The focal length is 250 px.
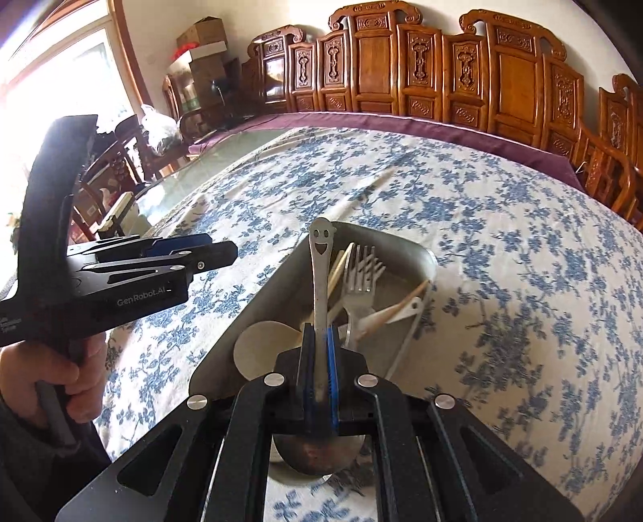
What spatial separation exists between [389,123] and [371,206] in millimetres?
792

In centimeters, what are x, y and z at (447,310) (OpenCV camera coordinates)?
(12.1, 3.8, 21.2)

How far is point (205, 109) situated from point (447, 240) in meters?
1.769

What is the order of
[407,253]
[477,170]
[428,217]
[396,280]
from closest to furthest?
[407,253] → [396,280] → [428,217] → [477,170]

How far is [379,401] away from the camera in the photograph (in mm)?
68

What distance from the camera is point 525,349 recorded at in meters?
0.164

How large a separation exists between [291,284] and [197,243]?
94 mm

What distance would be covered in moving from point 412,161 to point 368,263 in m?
0.306

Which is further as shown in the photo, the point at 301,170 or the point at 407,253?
the point at 301,170

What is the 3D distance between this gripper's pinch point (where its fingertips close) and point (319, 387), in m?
0.035

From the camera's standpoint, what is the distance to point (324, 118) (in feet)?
3.524

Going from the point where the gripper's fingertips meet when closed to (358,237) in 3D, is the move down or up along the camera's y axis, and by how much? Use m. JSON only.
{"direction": "up", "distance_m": 0.069}

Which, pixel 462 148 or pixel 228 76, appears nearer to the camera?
pixel 462 148

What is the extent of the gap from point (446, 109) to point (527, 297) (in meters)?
1.056

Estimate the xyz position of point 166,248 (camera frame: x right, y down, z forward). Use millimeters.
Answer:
(-118, -17, 165)

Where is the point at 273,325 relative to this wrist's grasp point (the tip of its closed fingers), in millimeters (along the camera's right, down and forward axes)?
(-40, 9, 74)

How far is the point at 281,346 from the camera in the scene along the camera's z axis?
0.192 meters

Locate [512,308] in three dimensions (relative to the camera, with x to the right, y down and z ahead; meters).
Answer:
(0.195, 0.038, 0.194)

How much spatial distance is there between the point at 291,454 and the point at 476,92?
4.124 feet

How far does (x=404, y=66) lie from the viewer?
0.816 meters

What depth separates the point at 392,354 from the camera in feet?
0.641

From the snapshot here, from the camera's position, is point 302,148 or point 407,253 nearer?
point 407,253

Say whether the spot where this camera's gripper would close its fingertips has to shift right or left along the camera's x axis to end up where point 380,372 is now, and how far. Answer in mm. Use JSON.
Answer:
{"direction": "right", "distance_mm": 49}

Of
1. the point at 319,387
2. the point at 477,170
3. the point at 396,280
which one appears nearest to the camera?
the point at 319,387

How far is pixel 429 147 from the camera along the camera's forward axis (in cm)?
44.3

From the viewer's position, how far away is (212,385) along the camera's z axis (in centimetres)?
16.6

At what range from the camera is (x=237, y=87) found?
135.5 centimetres
